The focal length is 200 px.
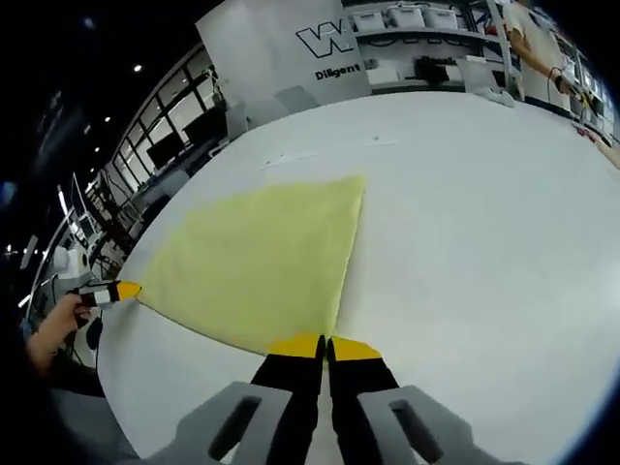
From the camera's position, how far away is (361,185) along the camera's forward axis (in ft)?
0.78

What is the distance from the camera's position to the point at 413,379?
0.09 meters

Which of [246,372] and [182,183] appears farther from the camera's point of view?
[182,183]

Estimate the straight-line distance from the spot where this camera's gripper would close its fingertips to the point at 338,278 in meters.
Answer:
0.04

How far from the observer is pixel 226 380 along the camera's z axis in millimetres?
124

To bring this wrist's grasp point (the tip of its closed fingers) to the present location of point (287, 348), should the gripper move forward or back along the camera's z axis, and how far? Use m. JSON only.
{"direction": "back", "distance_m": 0.040}

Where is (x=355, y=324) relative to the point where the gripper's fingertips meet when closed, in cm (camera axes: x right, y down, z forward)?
(1.2, 0.1, 0.5)

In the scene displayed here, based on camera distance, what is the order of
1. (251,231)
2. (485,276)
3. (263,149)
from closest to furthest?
(485,276) < (251,231) < (263,149)

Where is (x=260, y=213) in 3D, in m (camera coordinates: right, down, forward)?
(-0.078, -0.038, 0.251)

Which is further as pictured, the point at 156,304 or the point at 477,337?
the point at 156,304

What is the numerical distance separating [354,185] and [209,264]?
0.20 meters

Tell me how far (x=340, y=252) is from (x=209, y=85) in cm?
379.8

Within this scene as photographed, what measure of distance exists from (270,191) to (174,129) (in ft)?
14.40

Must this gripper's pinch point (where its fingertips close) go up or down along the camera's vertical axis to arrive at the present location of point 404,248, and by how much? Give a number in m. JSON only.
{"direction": "up", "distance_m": 0.051}

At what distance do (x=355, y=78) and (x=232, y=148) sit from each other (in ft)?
6.44

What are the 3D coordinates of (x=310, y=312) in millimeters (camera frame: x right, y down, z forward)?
(-8, 49, 138)

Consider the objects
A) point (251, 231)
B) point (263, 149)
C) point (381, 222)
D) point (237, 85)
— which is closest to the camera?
point (381, 222)

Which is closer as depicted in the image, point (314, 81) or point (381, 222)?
point (381, 222)

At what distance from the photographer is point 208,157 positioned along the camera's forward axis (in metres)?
1.91

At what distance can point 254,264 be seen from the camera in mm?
189

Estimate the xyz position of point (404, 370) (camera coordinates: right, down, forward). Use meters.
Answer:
(0.051, 0.078, 0.100)

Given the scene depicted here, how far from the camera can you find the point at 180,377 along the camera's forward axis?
13.2 cm

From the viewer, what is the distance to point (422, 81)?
3.960 feet

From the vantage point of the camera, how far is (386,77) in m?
1.29

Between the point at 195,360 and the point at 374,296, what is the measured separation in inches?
6.83

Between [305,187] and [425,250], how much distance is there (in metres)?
0.17

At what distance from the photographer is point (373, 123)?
1.328 feet
